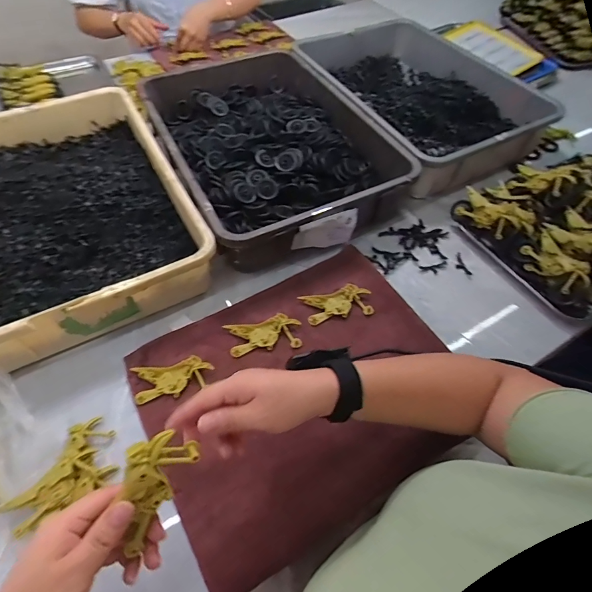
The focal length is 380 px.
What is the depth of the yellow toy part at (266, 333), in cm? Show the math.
Edge pixels: (229, 333), (300, 322)
Actual size: about 10.3 cm
Size in pixels = sqrt((300 - 229)^2 + (333 - 322)^2) = 72 px
Depth = focal length * actual size / size in pixels = 380 * 10.3 / 72 = 54.4 cm
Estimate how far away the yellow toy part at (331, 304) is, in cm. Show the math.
Edge pixels: (305, 304), (371, 292)
Actual size: about 10.1 cm
Size in pixels = sqrt((371 - 305)^2 + (304 - 292)^2) = 67 px
Depth = focal length * actual size / size in pixels = 380 * 10.1 / 67 = 57.3 cm
